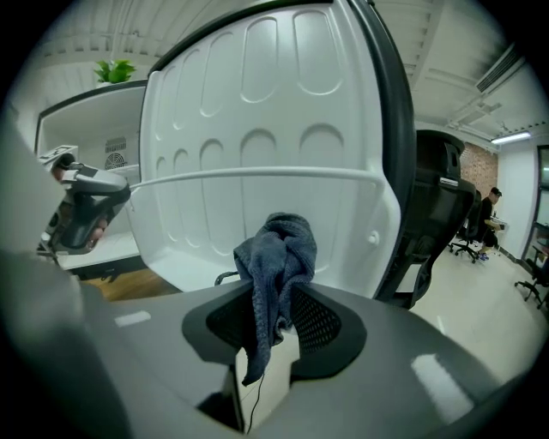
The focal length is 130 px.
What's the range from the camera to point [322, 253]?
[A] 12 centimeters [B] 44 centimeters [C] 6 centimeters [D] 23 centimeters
A
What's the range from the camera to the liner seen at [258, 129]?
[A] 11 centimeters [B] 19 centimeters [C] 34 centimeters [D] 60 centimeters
A
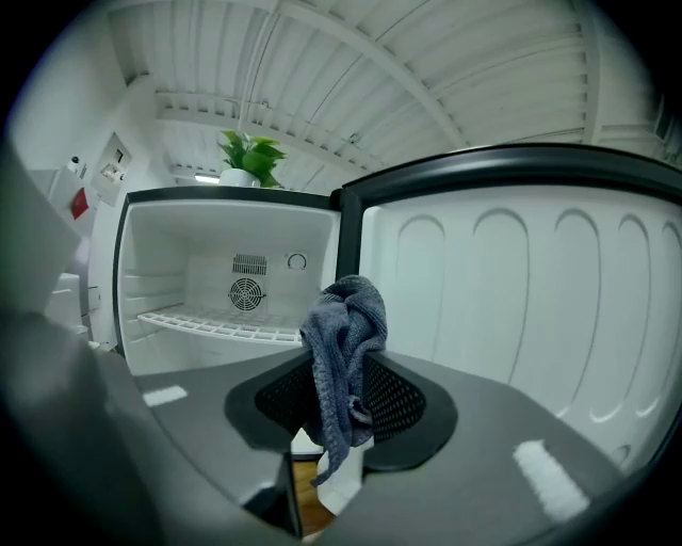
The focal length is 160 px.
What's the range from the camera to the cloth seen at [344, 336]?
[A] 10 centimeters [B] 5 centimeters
A
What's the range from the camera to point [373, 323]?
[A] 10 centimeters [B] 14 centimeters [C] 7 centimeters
A
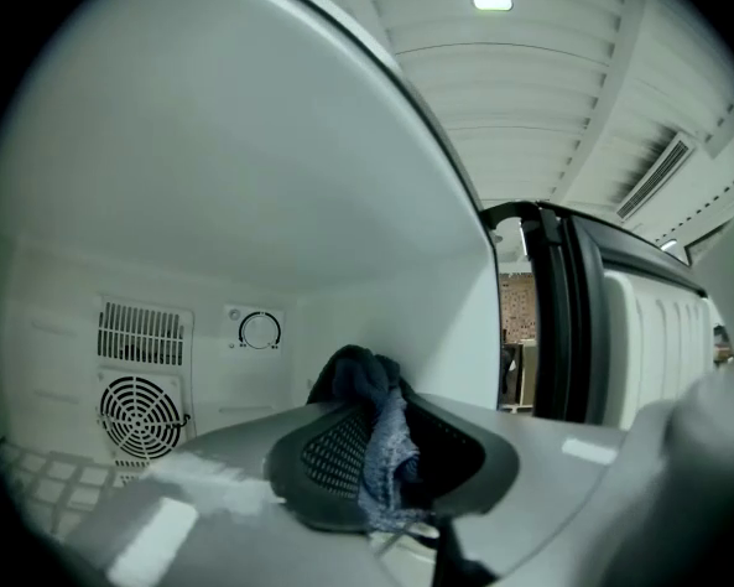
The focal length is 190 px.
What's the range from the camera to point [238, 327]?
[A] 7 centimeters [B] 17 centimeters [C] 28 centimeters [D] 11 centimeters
B
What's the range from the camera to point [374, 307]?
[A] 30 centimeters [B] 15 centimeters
B
